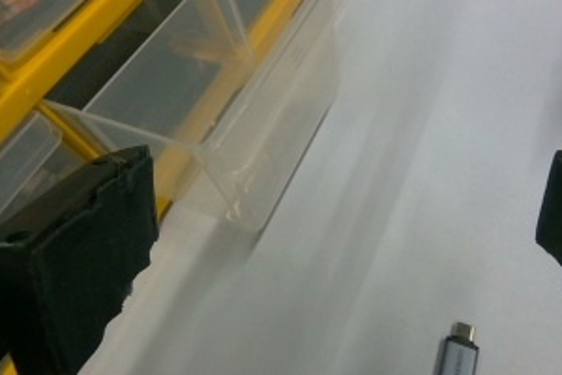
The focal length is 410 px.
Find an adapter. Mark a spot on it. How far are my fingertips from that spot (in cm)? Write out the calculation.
Where the fingertips would meet: at (343, 177), depth ≈ 11.4 cm
Adapter: at (456, 353), depth ≈ 18.2 cm
Forward = object depth − fingertip depth = 18.2 − 11.4 = 6.8 cm
Right of the fingertips ≈ 5.7 cm
Down from the fingertips ≈ 8.4 cm
Distance = √(forward² + right² + down²) = √(6.8² + 5.7² + 8.4²) = 12.2 cm
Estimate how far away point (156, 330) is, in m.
0.214
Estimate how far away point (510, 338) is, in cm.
18.4
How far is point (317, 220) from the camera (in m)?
0.235
